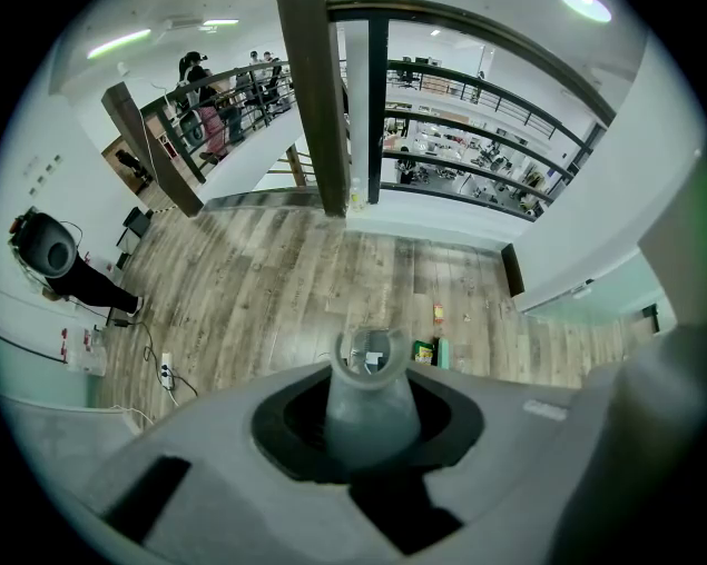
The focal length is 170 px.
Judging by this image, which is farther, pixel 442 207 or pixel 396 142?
pixel 396 142

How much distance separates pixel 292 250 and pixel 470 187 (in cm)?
612.2

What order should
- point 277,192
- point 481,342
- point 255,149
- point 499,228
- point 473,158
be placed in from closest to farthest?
point 481,342 < point 499,228 < point 277,192 < point 255,149 < point 473,158

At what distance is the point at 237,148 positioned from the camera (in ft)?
5.428

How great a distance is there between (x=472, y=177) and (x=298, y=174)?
553.8cm

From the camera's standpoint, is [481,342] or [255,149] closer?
[481,342]

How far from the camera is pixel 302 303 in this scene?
85.0 centimetres

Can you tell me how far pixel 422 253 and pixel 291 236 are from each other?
32.57 inches

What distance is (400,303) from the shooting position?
0.826m

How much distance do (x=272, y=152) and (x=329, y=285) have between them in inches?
108.99

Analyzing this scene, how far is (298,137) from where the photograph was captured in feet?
9.037

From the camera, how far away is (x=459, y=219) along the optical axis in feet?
2.976

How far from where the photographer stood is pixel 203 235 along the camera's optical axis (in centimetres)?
112.4

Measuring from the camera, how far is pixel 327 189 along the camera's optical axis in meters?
0.873

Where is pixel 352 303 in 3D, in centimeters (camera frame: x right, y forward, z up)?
(-0.6, 83.8, -10.4)

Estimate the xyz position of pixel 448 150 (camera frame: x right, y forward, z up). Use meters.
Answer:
(3.437, 4.666, 4.828)

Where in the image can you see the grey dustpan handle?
(371, 414)

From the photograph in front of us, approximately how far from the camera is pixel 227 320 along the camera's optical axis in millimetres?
824
